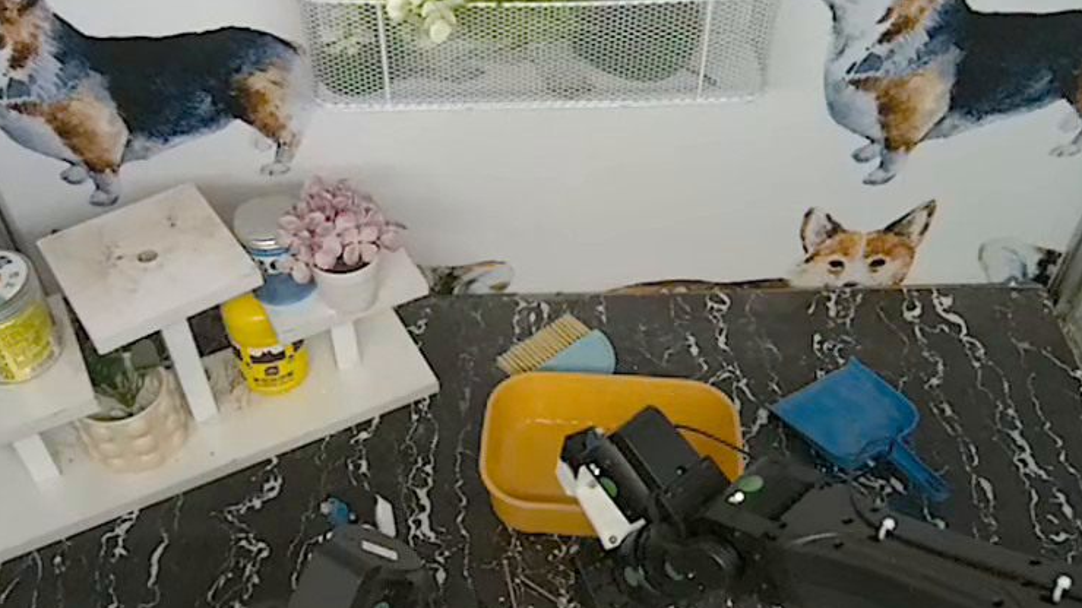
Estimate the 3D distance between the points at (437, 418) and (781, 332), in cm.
39.7
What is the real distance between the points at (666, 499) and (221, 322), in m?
0.549
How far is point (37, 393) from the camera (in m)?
0.961
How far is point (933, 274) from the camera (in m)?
1.249
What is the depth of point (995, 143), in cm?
113.6
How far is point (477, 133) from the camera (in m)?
1.120
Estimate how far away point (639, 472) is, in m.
0.714
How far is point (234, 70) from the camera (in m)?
1.056
